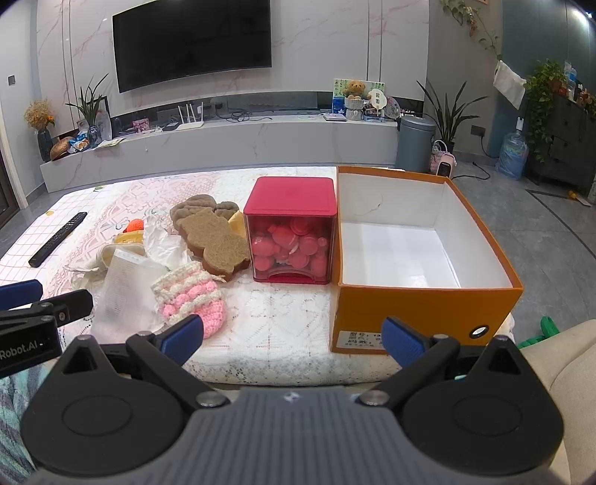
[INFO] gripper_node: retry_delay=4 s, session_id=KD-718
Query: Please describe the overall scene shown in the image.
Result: The photograph shows a living room in which a cloth-covered table holds various household items. A wall-mounted television hangs above a long, pale ledge in the background, with potted plants nearby. Parts of a black gripper with blue pads are visible in the foreground.
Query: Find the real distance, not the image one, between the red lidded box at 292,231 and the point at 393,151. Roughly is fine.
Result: 1699 millimeters.
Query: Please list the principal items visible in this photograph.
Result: The view includes a remote control, a pile of soft items, a red lidded container, an open box, a television and several plants.
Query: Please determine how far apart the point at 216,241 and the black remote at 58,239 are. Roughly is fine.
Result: 451 millimeters.
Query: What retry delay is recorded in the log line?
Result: 4 s
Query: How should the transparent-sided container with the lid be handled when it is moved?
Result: It should be held securely by its sides and kept upright so that the lid stays in place and the contents do not spill.
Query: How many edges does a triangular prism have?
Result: Nine edges
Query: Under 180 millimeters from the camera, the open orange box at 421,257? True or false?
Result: False.
